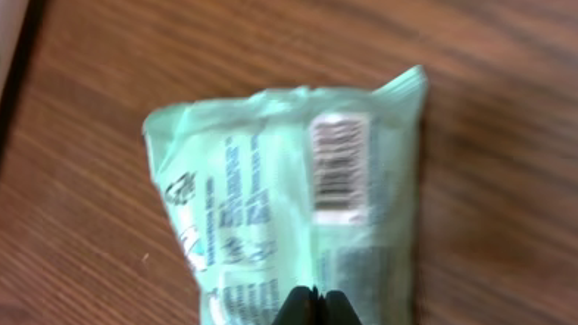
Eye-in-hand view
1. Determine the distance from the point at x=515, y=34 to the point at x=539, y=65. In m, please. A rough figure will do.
0.01 m
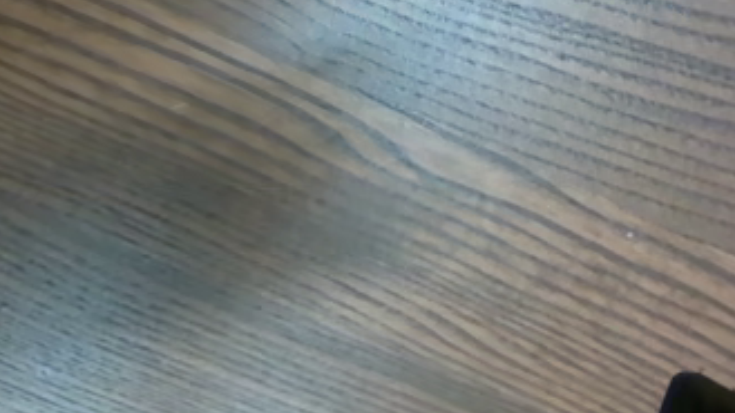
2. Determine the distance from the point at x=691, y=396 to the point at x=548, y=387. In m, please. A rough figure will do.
0.17 m
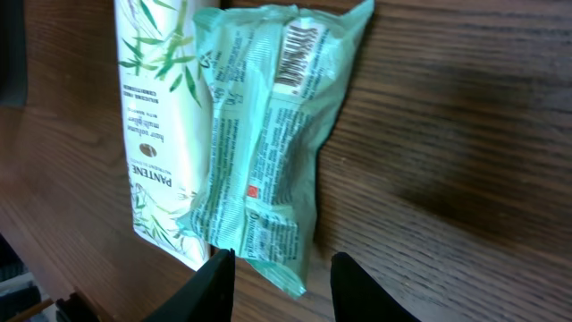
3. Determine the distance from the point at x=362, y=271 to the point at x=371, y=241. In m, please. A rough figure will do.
0.06 m
